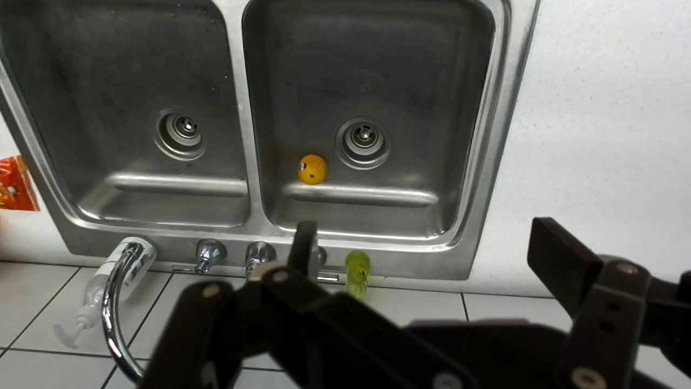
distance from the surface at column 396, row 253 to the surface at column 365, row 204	13cm
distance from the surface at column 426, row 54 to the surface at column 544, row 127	23cm
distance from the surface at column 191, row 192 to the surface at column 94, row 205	18cm
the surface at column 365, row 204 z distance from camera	83cm
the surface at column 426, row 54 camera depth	68cm
